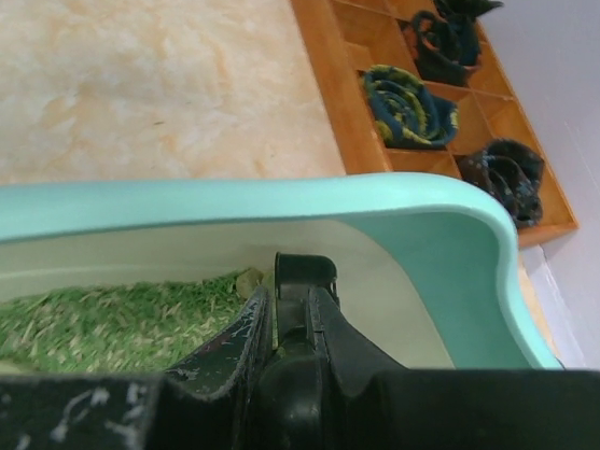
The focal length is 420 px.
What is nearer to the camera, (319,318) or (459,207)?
(319,318)

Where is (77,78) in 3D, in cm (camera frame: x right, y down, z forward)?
(-15.5, -10.2, 29.6)

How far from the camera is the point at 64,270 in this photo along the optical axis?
0.200 m

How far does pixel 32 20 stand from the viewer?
0.299m

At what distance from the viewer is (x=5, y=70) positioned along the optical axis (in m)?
0.275

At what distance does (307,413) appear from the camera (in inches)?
2.93

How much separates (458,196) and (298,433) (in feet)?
0.362

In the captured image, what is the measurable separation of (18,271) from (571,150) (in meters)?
0.522

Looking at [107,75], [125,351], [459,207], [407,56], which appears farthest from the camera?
[407,56]

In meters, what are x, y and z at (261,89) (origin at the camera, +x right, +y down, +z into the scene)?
(-0.034, -0.120, 0.379)

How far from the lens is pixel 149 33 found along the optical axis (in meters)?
0.343

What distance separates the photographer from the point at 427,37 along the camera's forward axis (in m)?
0.459

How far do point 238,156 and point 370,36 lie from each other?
0.753ft

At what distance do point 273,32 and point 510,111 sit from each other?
300 mm

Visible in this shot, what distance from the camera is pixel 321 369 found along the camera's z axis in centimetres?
8.1

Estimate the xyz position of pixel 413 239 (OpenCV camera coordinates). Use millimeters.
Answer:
(57, 7, 212)

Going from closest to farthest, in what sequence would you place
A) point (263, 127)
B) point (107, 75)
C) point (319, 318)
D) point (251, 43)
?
point (319, 318) < point (107, 75) < point (263, 127) < point (251, 43)

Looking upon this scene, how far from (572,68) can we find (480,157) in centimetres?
20.3

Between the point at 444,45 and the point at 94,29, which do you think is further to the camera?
the point at 444,45

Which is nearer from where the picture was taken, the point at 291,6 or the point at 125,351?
the point at 125,351

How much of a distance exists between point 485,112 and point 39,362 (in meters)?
0.507

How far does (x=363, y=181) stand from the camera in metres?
0.157

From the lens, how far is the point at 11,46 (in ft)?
0.928
